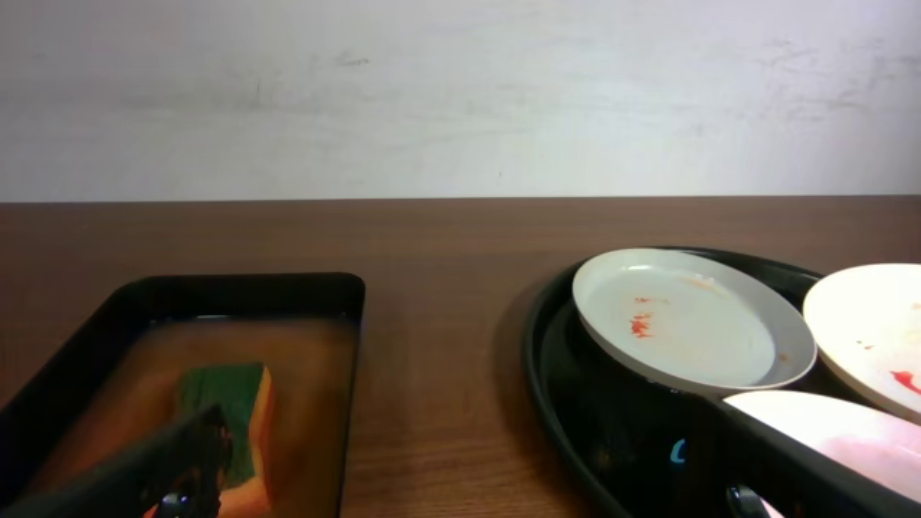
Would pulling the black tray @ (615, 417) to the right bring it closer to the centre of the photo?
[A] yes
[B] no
B
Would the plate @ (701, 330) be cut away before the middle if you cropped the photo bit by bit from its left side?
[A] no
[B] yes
A
